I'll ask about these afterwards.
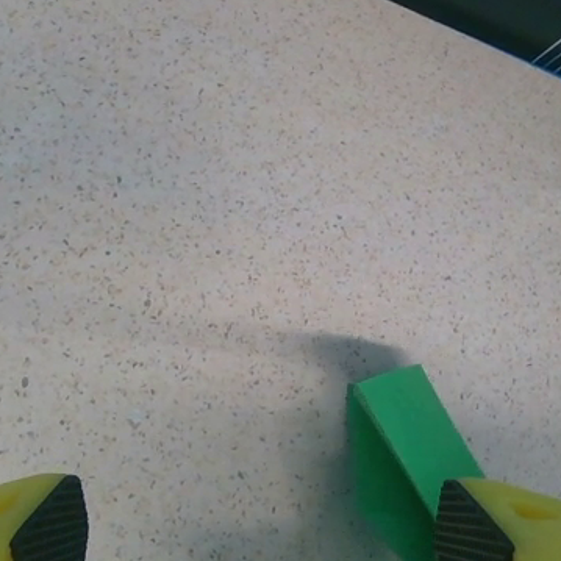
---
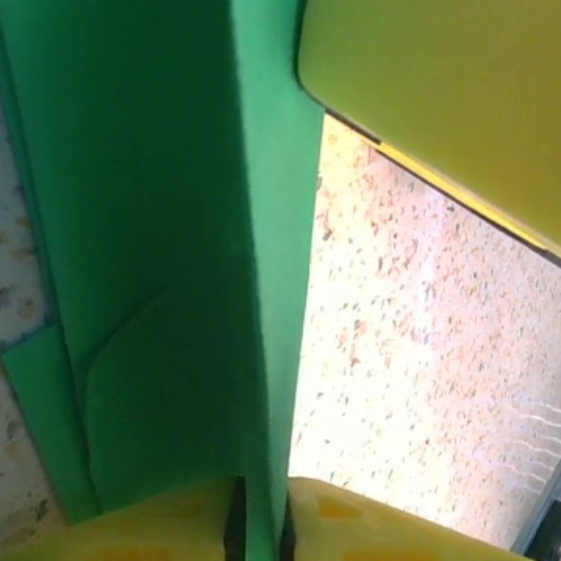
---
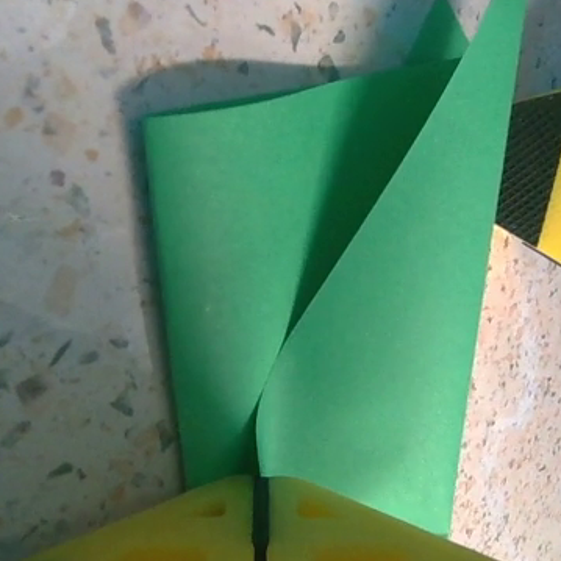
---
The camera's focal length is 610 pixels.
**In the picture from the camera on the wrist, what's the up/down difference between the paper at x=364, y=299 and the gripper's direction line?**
up: 2.8 cm

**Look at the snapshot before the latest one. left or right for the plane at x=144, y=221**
left

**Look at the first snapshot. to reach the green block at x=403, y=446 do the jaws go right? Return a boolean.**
true

